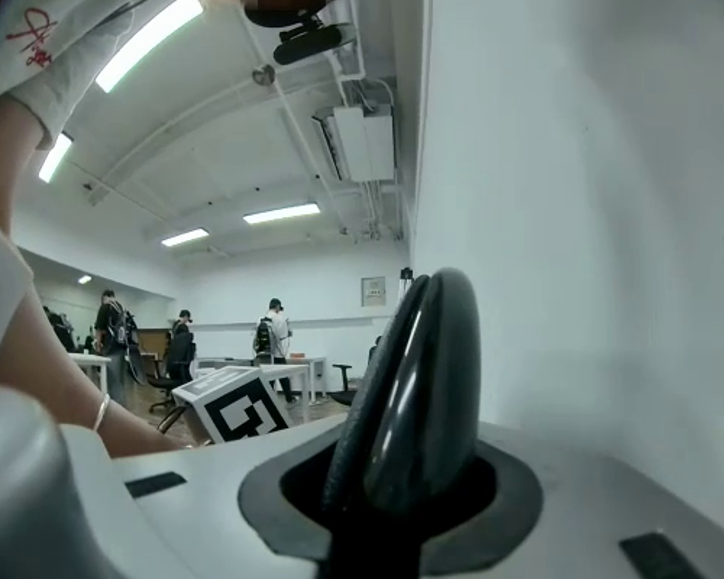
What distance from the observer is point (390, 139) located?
6.558 ft

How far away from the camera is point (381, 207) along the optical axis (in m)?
3.65

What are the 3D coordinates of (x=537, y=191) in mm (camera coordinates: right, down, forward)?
(272, -162, 266)

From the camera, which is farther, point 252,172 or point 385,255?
point 385,255

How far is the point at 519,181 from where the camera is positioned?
31.8 centimetres

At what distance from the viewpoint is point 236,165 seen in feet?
9.86

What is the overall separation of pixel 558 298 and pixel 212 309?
6.14m

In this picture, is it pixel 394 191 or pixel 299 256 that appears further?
pixel 299 256

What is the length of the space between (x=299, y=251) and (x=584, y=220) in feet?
16.21

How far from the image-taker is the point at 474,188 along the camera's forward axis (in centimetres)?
54.8

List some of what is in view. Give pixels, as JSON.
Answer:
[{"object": "backrest", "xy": [371, 353]}]

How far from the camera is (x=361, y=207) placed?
3.74 metres

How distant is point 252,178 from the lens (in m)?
3.29

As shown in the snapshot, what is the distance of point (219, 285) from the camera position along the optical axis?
4.99 metres

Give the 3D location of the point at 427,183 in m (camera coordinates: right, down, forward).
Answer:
(0.431, -0.733, 1.370)

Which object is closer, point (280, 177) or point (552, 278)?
point (552, 278)

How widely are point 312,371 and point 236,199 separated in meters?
3.43

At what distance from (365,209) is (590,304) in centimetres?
386.0
